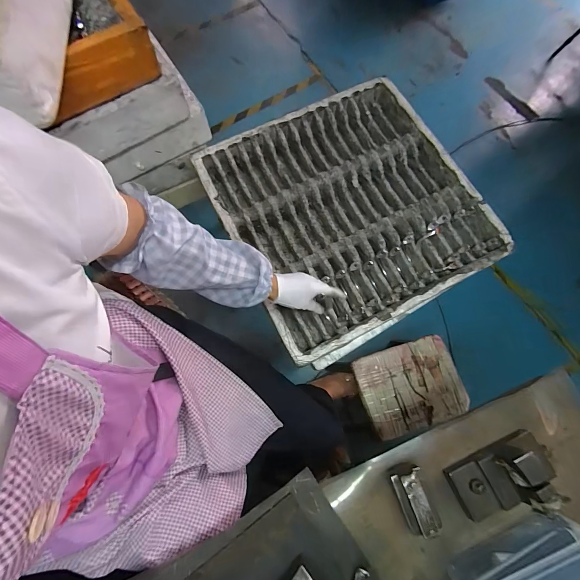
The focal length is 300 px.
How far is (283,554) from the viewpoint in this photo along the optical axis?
15.05 inches

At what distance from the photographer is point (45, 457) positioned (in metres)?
0.226

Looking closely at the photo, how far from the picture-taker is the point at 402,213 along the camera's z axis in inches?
27.08

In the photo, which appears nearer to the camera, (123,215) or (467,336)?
(123,215)

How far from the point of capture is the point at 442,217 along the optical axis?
26.95 inches

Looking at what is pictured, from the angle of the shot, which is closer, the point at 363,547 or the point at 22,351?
the point at 22,351

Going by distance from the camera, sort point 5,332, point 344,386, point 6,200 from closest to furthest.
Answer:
1. point 6,200
2. point 5,332
3. point 344,386

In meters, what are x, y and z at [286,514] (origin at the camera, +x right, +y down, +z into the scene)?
(-0.005, 0.301, 0.404)

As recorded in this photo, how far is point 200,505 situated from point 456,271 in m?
0.640

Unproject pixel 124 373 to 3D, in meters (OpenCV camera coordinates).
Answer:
(-0.150, 0.076, 0.273)

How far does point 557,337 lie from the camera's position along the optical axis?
1284mm

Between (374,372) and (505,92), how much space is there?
1856 mm

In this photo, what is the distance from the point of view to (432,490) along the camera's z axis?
41.1 centimetres

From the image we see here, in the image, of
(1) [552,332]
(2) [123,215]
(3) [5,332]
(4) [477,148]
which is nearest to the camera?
(3) [5,332]

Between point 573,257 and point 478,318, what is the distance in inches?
17.77

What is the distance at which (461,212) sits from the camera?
0.668m

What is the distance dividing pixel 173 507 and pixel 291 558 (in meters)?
0.186

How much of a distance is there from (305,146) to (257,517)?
791mm

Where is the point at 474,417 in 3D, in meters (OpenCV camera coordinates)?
(0.267, 0.186, 0.437)

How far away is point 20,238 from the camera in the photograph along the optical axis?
181mm

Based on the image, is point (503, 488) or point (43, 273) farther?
point (503, 488)

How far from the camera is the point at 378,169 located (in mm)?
735

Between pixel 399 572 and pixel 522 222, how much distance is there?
4.848ft
